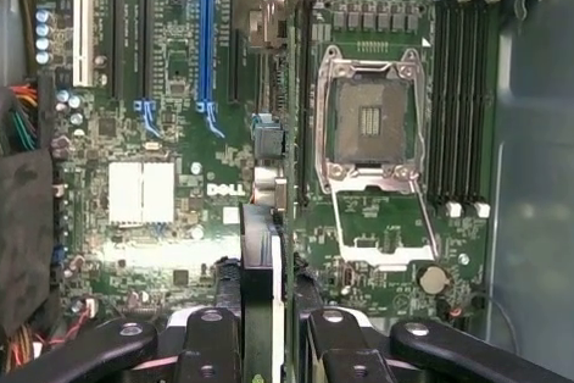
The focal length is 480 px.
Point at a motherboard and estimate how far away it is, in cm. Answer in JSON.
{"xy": [173, 107], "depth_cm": 33.1}
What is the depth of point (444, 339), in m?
0.095
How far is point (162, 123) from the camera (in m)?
0.330
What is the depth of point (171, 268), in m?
0.338
